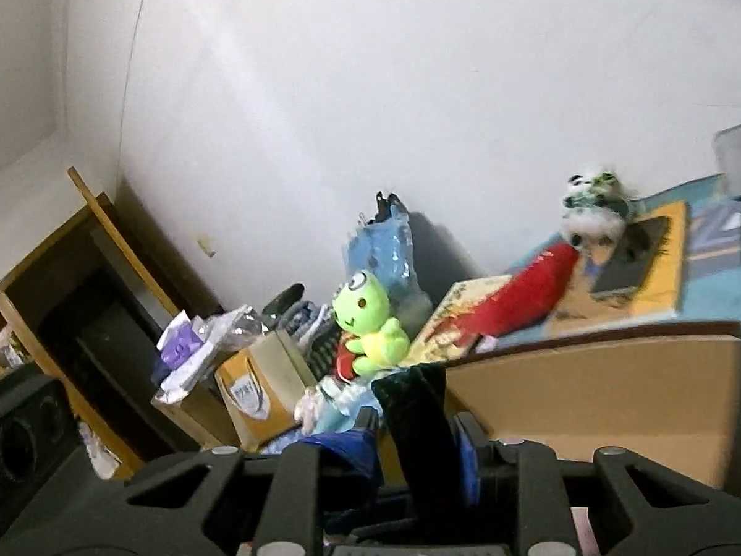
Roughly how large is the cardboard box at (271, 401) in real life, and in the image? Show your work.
True size ~ 18.1 cm
Edge pixels: (241, 351), (289, 429)
Apparent size = sqrt((289 - 241)**2 + (429 - 351)**2) = 92 px
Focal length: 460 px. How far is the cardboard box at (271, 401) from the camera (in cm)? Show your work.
Depth = focal length * true size / apparent size = 460 * 18.1 / 92 = 90.5 cm
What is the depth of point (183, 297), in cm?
216.2
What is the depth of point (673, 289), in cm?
44.8
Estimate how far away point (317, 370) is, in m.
1.01
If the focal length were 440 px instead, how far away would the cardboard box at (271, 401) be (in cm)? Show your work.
Depth = focal length * true size / apparent size = 440 * 18.1 / 92 = 86.6 cm
